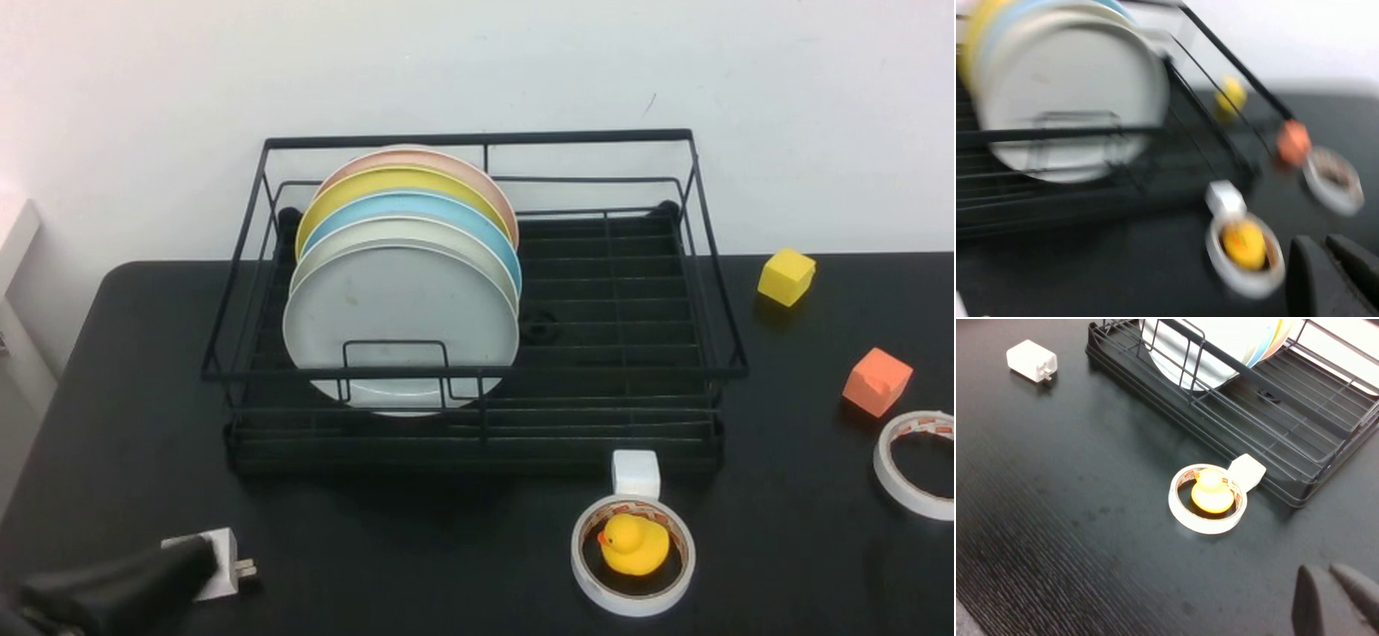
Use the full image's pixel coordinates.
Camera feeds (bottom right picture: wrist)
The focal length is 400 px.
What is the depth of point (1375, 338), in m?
0.661
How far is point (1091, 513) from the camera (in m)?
0.460
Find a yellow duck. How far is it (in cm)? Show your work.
Location: (1211, 492)
Edges: (1212, 468), (1212, 513)
Size in the image = 513 - 468 = 45 px
Actual size ≈ 5.4 cm
Distance from the camera = focal length * actual size / size in the image = 400 * 5.4 / 45 = 48.0 cm
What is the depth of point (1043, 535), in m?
0.432
